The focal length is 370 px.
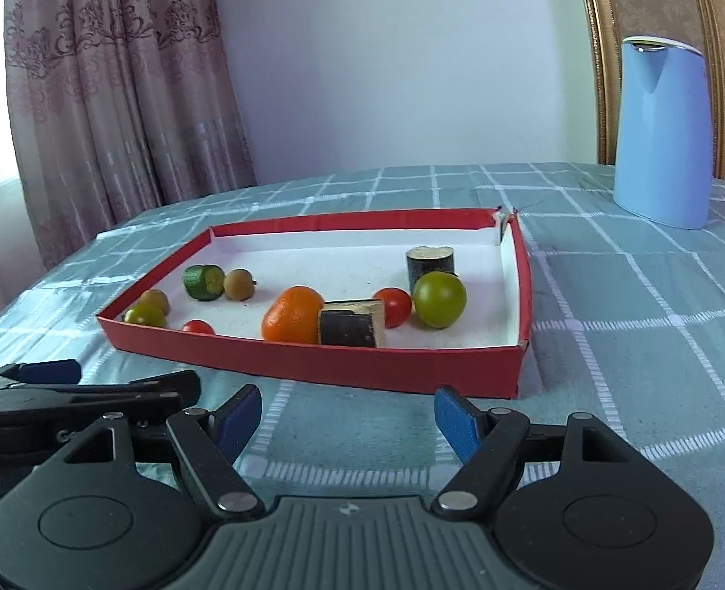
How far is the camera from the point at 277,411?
0.196 meters

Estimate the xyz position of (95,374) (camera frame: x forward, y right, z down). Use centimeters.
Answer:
(24.3, -21.5, 6.3)

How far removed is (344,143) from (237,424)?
4.008 ft

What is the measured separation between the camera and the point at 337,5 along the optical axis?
0.933 metres

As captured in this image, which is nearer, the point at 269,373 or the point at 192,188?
the point at 269,373

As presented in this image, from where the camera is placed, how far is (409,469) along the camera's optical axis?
154 mm

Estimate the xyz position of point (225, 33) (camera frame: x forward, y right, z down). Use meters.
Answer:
(1.099, -0.509, -0.996)

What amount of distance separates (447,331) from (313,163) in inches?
46.17

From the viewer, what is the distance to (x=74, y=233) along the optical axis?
82.6 centimetres

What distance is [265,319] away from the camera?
0.229m

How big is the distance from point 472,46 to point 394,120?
13.70 inches

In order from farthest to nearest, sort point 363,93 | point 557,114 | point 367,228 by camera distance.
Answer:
point 363,93, point 557,114, point 367,228

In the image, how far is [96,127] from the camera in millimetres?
760

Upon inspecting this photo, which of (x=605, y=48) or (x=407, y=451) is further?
(x=605, y=48)

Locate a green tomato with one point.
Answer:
(439, 292)

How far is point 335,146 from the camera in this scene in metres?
1.213

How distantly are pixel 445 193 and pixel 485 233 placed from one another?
18.1 centimetres

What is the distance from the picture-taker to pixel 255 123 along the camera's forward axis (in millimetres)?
1275
